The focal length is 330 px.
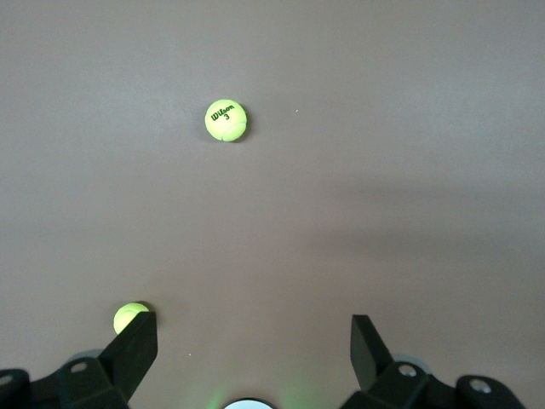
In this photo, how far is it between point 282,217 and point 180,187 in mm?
196

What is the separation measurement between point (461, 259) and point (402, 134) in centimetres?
26.8

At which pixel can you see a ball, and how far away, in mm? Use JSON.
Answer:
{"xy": [226, 120], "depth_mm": 531}

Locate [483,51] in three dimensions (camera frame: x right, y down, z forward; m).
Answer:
(0.356, -0.268, 0.560)

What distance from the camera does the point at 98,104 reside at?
0.584 meters

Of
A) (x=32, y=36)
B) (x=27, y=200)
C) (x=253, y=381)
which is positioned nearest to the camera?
(x=32, y=36)

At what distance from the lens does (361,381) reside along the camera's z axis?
0.446 ft

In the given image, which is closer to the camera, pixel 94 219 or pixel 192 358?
pixel 94 219

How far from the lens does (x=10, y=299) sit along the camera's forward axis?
0.656 metres

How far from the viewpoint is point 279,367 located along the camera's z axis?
0.679m

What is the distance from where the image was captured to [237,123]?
537 mm

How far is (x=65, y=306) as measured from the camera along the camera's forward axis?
65.8 cm

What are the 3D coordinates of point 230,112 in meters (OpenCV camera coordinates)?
(-0.072, -0.155, 0.531)

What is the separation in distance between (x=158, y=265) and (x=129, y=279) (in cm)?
6.7

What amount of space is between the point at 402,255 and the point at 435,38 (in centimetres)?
38.6

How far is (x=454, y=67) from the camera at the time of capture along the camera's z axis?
22.25 inches

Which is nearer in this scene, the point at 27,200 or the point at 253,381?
the point at 27,200

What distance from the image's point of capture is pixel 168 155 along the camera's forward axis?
0.599 meters
